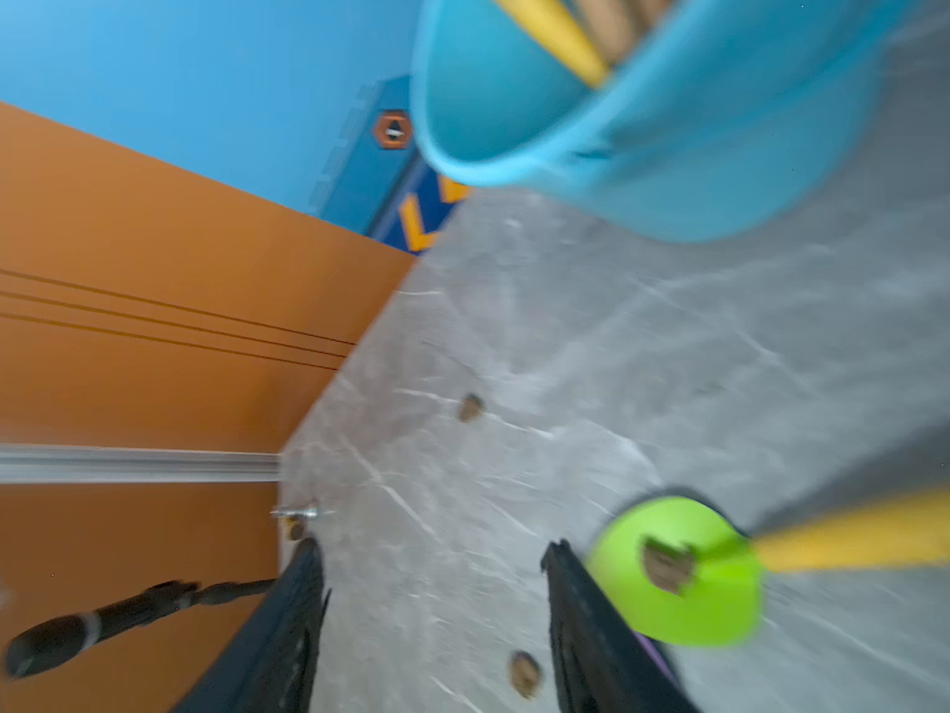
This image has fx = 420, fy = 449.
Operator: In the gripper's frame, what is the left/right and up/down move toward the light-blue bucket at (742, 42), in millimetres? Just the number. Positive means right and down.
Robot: (103, -107)
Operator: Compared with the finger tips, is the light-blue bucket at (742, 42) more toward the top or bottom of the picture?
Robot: top
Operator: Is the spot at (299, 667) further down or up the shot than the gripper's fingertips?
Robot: down
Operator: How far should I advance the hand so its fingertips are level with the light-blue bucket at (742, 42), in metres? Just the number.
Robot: 0.106
